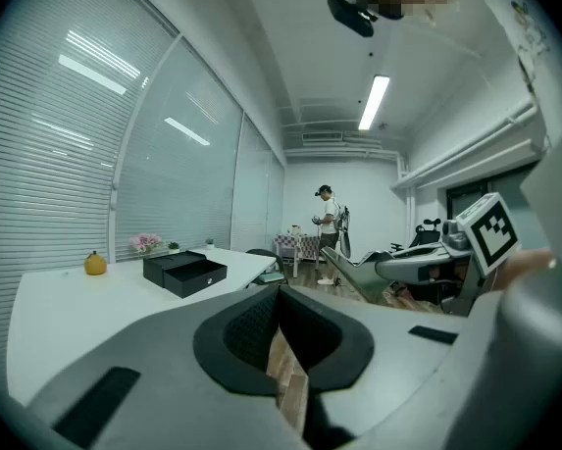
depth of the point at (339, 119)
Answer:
298.6cm or so.
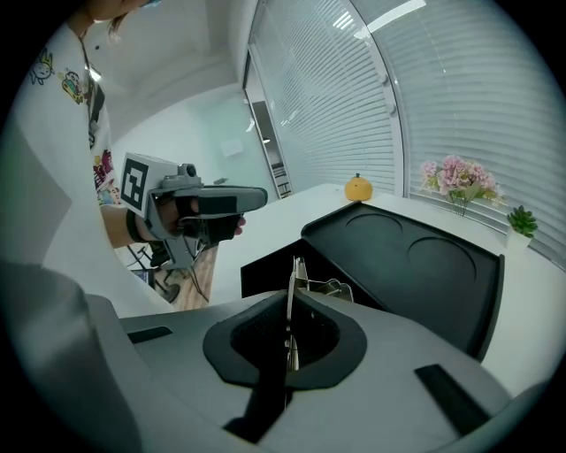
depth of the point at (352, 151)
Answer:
50.2cm or so.
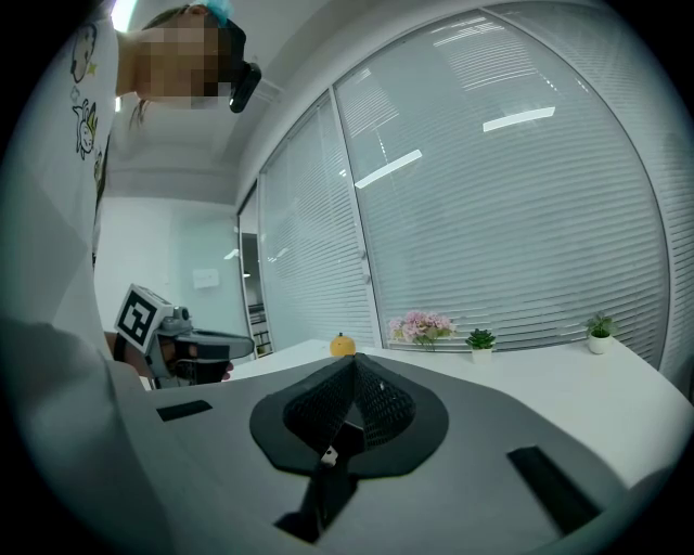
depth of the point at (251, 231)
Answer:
230.1cm or so.
